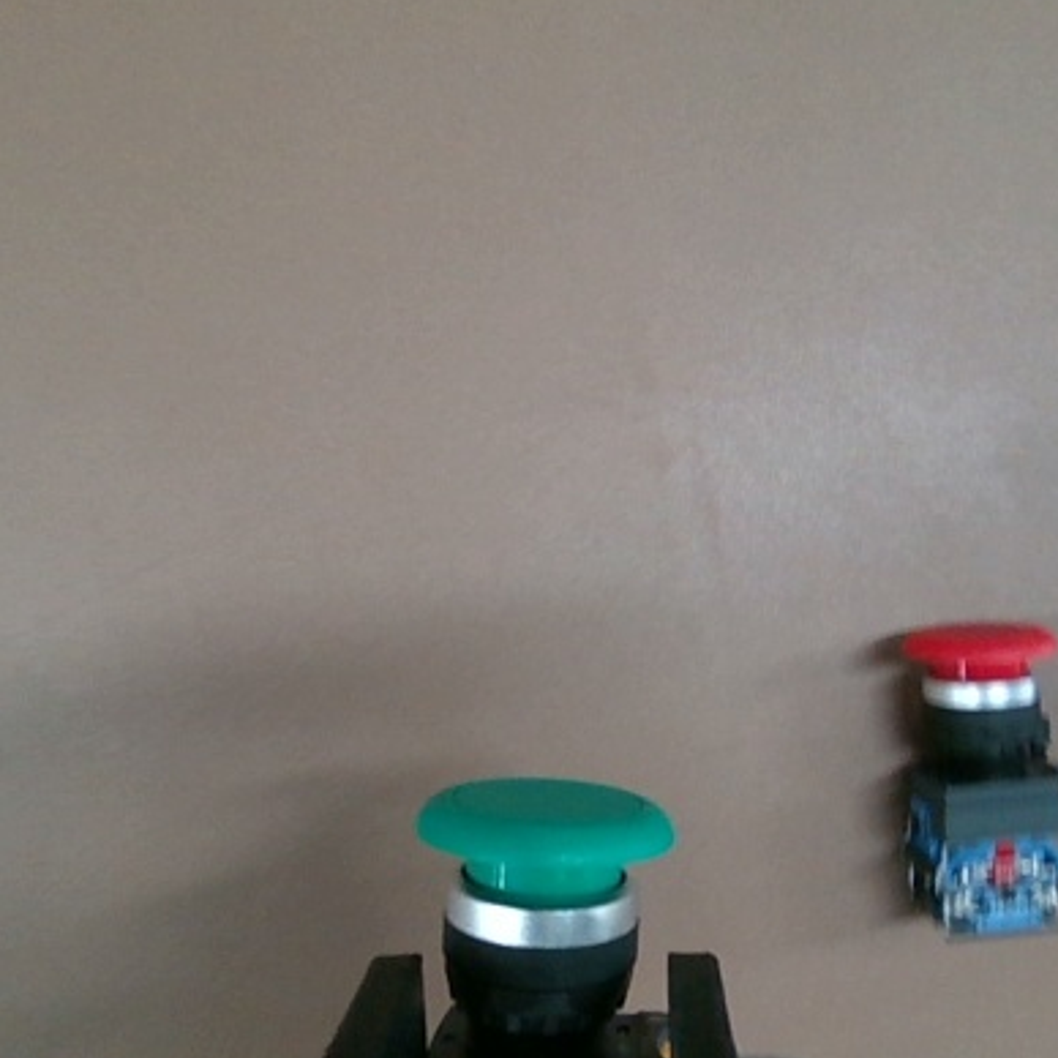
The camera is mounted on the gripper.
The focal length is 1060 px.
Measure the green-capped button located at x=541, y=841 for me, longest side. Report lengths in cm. It measures roughly 3.6 cm.
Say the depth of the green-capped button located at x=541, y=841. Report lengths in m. 0.147 m from the camera.
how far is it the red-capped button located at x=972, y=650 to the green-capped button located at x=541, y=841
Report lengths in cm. The distance is about 15.3 cm.
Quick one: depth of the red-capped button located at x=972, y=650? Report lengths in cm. Roughly 26.1 cm.
